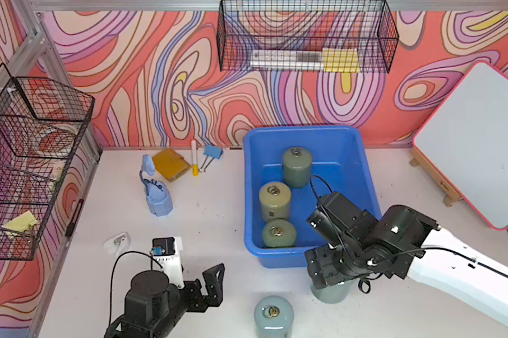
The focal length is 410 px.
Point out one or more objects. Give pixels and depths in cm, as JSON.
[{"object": "blue spray bottle", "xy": [157, 198], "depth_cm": 102.3}, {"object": "amber square block", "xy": [171, 164], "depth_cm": 116.8}, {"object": "white board pink frame", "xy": [495, 158], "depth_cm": 98.8}, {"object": "yellow sponge in basket", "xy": [25, 220], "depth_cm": 72.7}, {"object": "blue small clip", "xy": [212, 152], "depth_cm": 121.8}, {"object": "green tea canister front", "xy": [276, 231], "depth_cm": 92.5}]
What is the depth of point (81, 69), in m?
1.056
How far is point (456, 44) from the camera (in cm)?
102.5
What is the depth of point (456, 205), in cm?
108.2
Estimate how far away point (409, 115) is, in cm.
117.4
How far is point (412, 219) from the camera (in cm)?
52.3
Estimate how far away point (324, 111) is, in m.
1.177
